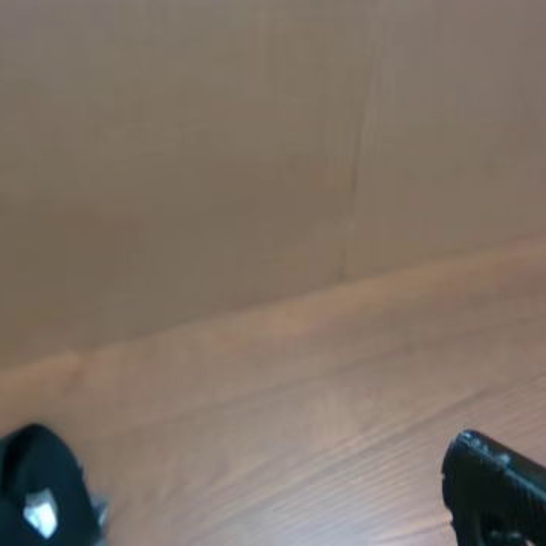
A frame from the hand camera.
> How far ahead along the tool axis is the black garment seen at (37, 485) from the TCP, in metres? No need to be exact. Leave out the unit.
0.25
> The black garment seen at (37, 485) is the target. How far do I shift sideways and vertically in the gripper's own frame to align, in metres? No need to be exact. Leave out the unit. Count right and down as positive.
-0.16, 0.31
